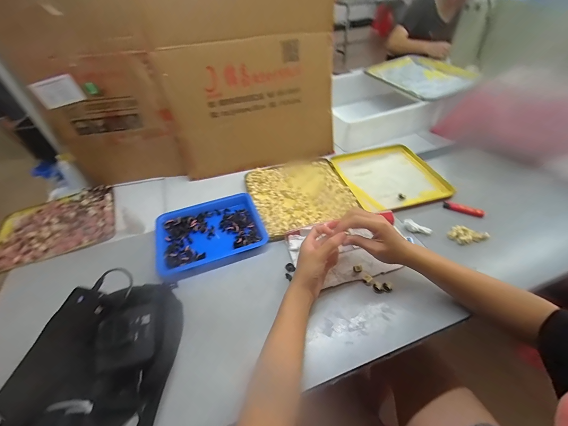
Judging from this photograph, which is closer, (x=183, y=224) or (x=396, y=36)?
(x=183, y=224)

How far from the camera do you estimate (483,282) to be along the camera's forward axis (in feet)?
1.275

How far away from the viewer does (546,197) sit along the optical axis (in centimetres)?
65.7

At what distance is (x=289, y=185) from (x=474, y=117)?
55.2 centimetres

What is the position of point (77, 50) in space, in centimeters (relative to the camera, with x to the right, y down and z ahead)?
(-39.1, -30.8, 48.6)

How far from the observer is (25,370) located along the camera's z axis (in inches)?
12.89

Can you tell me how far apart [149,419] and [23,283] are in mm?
390

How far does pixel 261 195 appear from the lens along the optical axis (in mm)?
627

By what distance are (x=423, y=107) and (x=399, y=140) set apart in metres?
0.110

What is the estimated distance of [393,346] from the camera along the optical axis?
1.272 ft

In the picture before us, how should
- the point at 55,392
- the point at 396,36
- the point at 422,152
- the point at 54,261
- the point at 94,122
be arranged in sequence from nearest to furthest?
the point at 55,392 → the point at 54,261 → the point at 94,122 → the point at 422,152 → the point at 396,36

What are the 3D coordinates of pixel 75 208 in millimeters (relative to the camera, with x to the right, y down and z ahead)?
(-496, -10, 611)

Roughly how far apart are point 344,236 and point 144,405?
357 millimetres

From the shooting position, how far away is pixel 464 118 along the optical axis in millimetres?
732

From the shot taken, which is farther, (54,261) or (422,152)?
(422,152)

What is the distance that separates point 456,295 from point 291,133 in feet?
2.097

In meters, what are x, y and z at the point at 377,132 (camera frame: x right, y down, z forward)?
(0.285, -0.247, 0.785)

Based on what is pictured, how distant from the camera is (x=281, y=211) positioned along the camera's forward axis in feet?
1.932

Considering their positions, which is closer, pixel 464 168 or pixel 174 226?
pixel 174 226

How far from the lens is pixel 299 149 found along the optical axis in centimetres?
87.8

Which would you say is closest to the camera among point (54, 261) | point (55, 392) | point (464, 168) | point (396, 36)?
point (55, 392)

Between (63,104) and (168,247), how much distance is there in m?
0.370

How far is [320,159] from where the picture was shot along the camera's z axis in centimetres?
71.8
